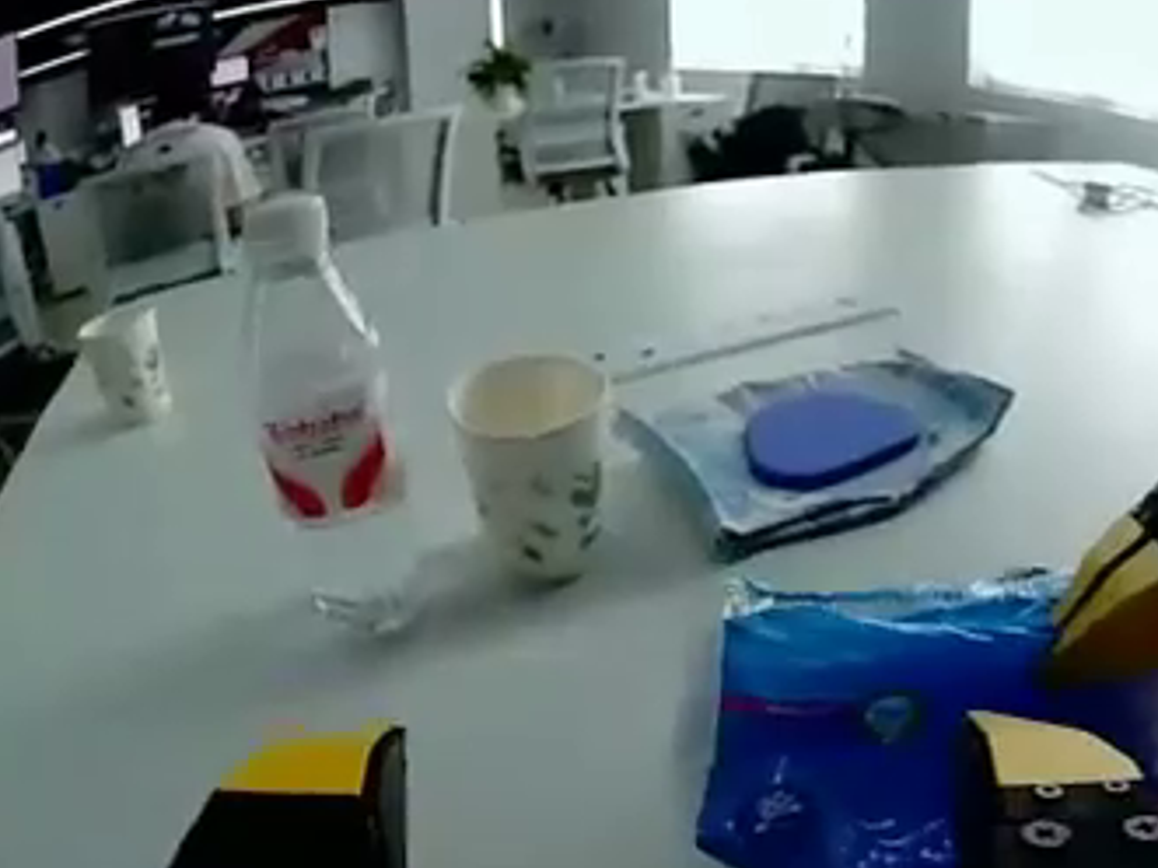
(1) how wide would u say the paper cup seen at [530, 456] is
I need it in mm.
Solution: 56 millimetres
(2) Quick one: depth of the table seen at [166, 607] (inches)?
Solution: 11.7 inches
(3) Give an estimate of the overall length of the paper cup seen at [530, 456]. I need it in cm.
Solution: 9.9 centimetres
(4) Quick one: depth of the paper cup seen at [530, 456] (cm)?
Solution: 27.8 centimetres
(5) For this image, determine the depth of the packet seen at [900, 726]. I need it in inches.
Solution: 6.6 inches
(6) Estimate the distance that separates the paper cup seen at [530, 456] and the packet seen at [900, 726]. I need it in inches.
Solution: 6.6 inches
